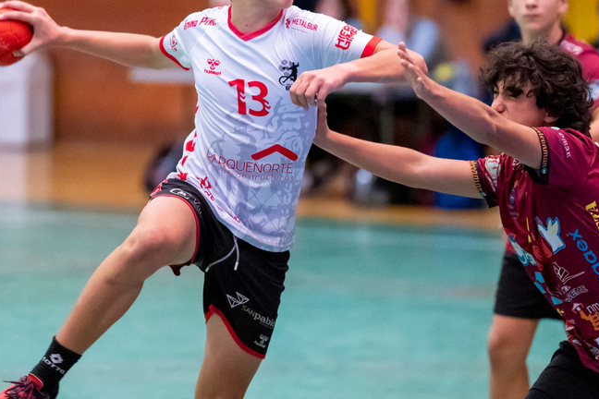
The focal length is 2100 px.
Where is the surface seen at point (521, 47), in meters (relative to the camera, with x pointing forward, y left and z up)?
(5.91, -0.63, 0.43)

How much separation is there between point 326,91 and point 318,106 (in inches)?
27.2

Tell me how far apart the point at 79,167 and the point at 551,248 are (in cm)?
1989

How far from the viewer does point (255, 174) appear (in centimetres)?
689

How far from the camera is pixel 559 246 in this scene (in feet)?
19.0

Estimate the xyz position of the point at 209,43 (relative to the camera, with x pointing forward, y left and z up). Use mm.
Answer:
(7105, 305, 528)

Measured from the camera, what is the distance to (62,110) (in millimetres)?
30939

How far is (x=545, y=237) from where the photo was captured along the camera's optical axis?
5823 mm

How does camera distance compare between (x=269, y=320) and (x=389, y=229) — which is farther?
(x=389, y=229)

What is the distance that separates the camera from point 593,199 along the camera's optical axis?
5.73 m

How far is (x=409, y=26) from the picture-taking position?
20.2m

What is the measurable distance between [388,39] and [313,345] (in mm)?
9104

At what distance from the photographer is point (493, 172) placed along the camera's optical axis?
6.24 metres

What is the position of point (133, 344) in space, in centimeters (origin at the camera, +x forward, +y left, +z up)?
(1138, 90, -78)

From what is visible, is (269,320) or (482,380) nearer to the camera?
(269,320)

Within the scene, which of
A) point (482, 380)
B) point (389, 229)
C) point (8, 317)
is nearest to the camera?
point (482, 380)

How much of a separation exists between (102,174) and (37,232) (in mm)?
6613

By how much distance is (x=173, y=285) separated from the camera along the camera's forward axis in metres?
14.3

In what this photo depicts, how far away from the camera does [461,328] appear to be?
1201 centimetres

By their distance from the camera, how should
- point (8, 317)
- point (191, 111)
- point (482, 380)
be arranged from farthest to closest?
point (191, 111), point (8, 317), point (482, 380)

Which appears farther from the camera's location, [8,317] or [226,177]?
[8,317]

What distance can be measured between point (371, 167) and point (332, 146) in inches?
6.0

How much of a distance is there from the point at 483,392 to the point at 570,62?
4.14m
